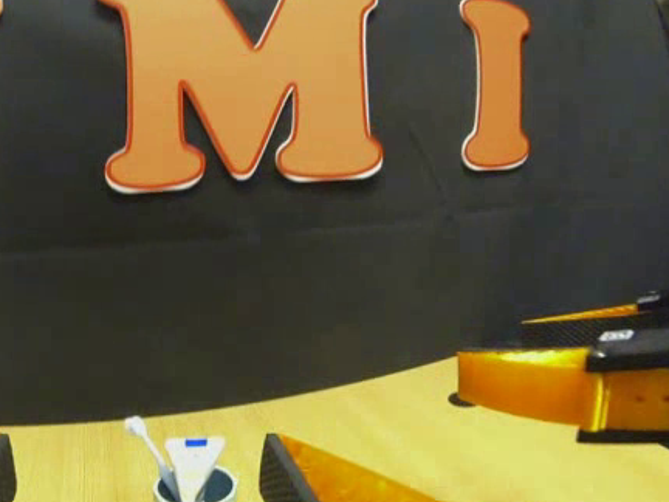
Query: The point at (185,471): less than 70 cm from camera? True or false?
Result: True.
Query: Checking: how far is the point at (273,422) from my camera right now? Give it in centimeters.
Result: I'd estimate 73.3 cm.
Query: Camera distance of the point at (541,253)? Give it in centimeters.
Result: 94.9 cm.
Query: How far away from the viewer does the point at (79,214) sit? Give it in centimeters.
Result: Estimated at 54.7 cm.
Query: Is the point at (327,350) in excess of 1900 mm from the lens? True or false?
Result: False.
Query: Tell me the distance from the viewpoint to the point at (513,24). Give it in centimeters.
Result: It's roughly 75.8 cm from the lens.
